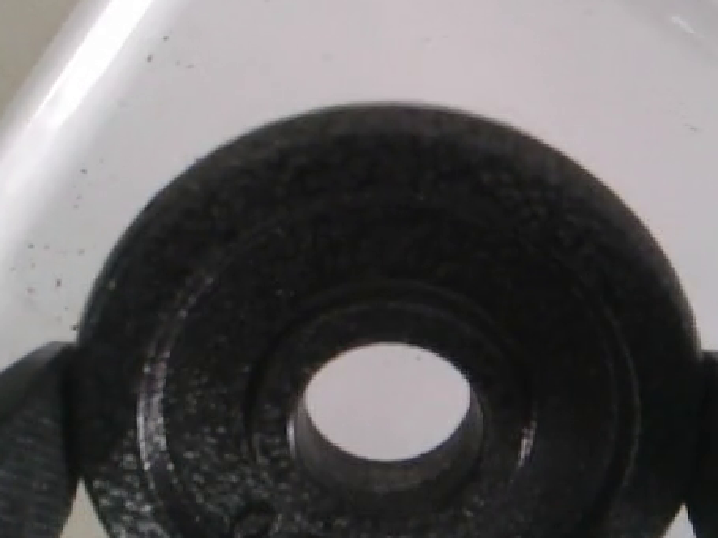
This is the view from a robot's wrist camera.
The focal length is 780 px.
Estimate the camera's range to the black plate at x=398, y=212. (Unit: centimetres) Roughly 9.0 centimetres from the viewpoint.
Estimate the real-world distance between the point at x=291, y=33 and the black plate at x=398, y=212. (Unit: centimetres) My estimate is 13.2 centimetres.
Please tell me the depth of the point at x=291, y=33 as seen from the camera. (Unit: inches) About 8.2 inches.
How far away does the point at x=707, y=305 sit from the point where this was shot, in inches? The depth is 8.4 inches.
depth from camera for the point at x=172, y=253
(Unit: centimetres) That's 9.2 centimetres.
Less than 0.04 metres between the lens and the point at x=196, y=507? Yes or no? no
